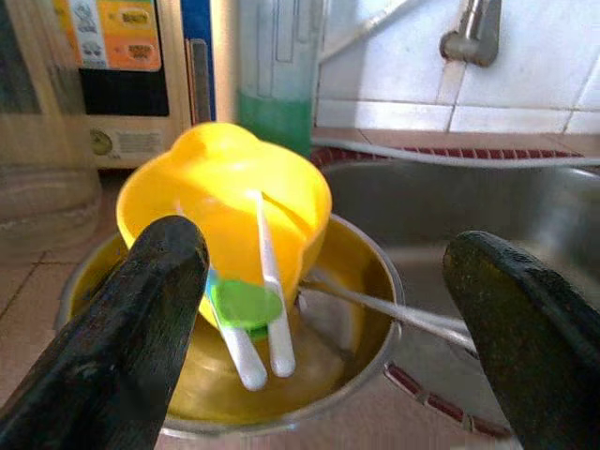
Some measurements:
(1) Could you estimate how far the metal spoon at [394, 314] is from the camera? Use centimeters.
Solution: 17.9 cm.
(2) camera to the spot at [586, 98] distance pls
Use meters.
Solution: 0.556 m.
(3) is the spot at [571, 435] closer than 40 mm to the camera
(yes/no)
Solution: No.
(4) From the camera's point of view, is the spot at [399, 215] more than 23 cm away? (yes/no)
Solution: Yes.
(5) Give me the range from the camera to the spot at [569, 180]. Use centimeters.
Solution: 48.8 cm.
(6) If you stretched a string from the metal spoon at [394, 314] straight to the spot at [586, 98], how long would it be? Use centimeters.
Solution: 57.8 cm.
